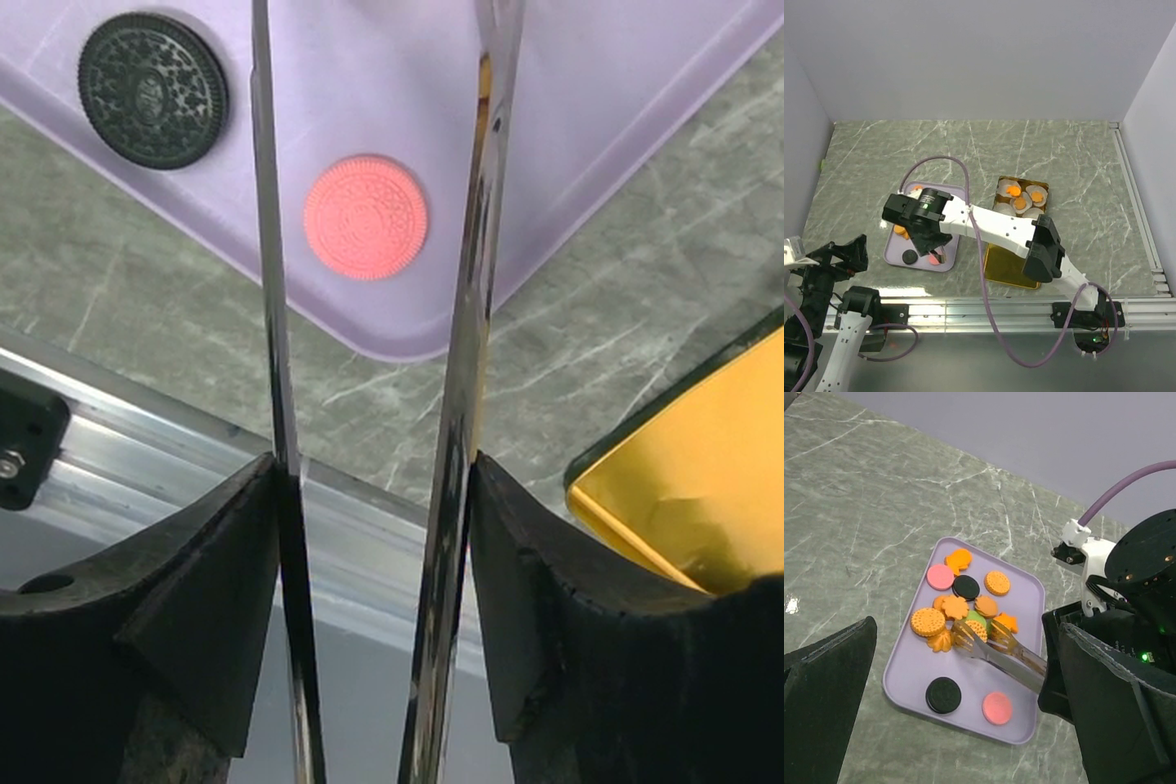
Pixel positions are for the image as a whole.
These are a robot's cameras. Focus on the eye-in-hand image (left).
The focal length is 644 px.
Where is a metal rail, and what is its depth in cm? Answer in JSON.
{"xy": [110, 489], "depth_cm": 30.8}
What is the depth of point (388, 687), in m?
0.40
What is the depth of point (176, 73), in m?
0.20
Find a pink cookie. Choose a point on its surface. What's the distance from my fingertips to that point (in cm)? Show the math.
Where the fingertips would meet: at (375, 468), depth ≈ 14.9 cm
Pink cookie: at (366, 216), depth ≈ 23.0 cm
Ahead = object depth - fingertip depth = 23.0 - 14.9 = 8.1 cm
Right of the fingertips ≈ -0.6 cm
Down from the fingertips ≈ -8.0 cm
Distance = √(ahead² + right² + down²) = √(8.1² + (-0.6)² + (-8.0)²) = 11.4 cm
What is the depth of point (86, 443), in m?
0.29
